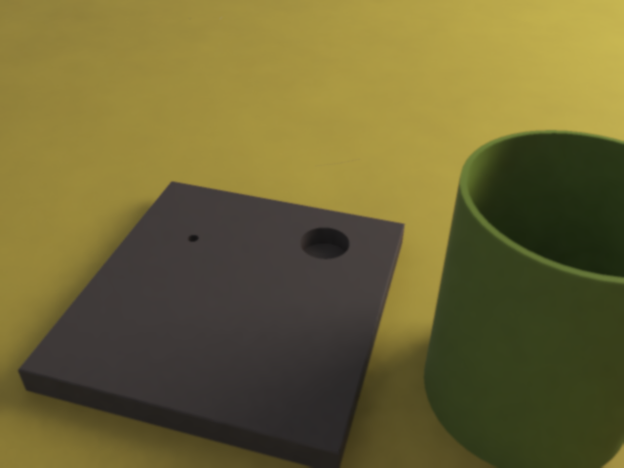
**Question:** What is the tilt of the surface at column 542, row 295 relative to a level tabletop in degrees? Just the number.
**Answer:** 90

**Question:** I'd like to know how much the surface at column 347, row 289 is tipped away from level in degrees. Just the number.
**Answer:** 0

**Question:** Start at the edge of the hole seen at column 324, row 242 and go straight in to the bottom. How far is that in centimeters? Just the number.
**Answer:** 1

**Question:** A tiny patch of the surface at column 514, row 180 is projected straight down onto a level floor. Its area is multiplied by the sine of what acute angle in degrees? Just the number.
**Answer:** 0

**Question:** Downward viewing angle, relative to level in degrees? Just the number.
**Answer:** 39

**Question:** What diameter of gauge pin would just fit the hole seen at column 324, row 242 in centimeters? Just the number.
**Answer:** 2

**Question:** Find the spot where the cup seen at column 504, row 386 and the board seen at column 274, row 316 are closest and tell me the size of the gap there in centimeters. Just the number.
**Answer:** 2

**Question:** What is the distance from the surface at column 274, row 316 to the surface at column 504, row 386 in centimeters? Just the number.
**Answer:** 9

